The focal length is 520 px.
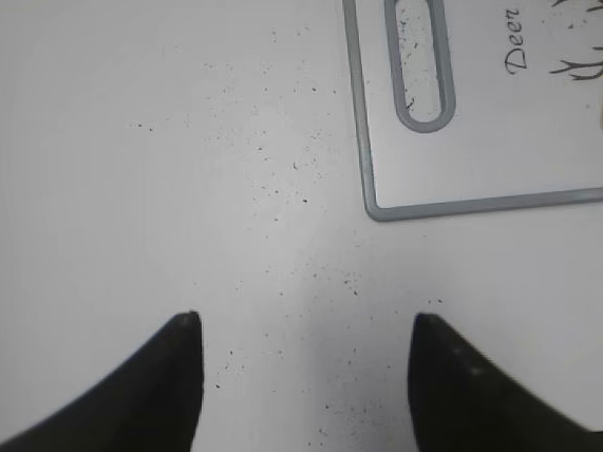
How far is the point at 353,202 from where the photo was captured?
358 millimetres

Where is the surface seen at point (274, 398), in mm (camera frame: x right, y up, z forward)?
(-18, -115, 349)

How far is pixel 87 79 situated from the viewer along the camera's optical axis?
15.23 inches

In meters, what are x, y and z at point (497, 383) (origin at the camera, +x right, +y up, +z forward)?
(0.033, -0.026, 0.088)

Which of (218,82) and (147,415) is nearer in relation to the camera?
(147,415)

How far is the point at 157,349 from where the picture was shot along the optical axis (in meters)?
0.098

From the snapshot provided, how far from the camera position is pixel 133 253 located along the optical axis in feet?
1.213

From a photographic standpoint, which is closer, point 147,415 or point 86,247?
point 147,415

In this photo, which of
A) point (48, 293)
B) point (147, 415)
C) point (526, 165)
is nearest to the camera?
point (147, 415)

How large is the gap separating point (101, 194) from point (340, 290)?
186mm

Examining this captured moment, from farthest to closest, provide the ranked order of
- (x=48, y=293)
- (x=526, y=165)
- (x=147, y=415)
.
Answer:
(x=48, y=293) → (x=526, y=165) → (x=147, y=415)

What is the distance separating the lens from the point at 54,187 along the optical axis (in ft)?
1.250

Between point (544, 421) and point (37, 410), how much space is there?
37.4cm

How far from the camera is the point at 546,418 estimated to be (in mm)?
78

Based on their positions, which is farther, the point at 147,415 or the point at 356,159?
the point at 356,159

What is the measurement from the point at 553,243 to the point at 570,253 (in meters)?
0.012

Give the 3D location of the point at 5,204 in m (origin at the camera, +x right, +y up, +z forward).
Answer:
(-0.218, 0.016, 0.383)

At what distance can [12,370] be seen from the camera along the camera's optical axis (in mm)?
369

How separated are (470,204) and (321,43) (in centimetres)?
15.4

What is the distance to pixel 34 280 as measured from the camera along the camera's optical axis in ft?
1.230

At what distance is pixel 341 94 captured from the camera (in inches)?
14.43

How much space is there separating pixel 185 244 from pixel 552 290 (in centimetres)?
24.7

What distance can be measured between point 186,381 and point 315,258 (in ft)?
0.835
